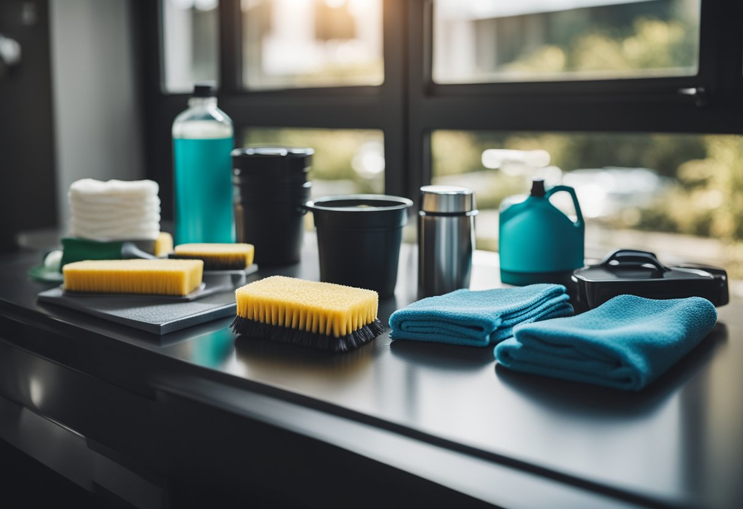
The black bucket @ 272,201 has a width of 10 centimetres.
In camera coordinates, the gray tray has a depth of 123 centimetres.
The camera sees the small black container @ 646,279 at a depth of 121 centimetres.
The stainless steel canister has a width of 6 centimetres.
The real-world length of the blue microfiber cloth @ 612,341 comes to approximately 20 centimetres.
